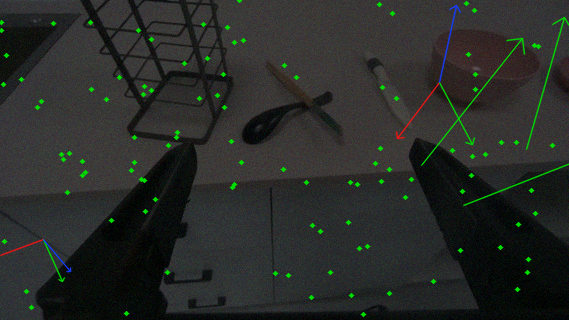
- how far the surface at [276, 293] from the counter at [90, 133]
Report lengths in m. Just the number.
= 0.709
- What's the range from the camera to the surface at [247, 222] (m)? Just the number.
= 0.498
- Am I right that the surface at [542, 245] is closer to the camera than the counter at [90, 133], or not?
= Yes
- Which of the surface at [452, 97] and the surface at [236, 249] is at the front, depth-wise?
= surface at [452, 97]
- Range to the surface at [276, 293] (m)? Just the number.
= 0.905
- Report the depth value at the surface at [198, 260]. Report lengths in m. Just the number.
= 0.629
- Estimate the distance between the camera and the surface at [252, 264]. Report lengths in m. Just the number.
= 0.669
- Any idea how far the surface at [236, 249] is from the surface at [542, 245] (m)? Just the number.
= 0.567
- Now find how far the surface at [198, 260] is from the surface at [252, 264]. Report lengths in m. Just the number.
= 0.120
